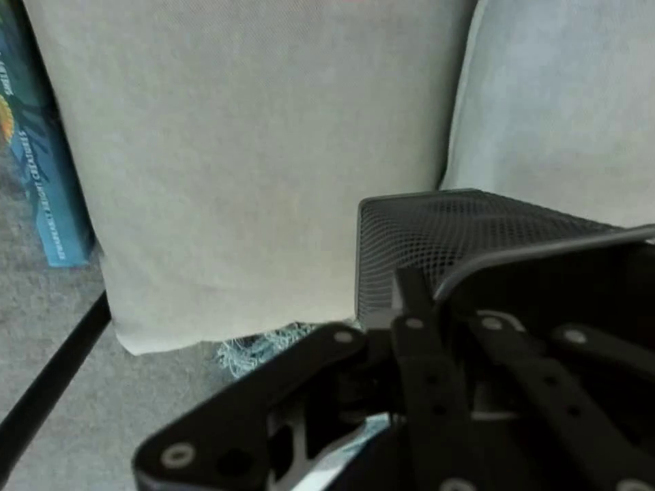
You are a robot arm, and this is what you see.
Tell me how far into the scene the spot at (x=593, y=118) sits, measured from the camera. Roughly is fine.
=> About 271mm.
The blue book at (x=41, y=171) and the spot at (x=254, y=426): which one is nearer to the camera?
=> The spot at (x=254, y=426).
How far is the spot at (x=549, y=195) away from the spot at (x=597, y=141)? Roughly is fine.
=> About 49mm.
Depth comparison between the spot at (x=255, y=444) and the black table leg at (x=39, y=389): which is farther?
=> The black table leg at (x=39, y=389).
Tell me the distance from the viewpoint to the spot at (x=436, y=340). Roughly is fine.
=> About 118mm.
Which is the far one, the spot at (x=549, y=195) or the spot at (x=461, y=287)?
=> The spot at (x=549, y=195).
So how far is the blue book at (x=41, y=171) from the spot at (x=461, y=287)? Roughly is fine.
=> About 368mm.
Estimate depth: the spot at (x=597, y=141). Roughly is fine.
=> About 280mm.
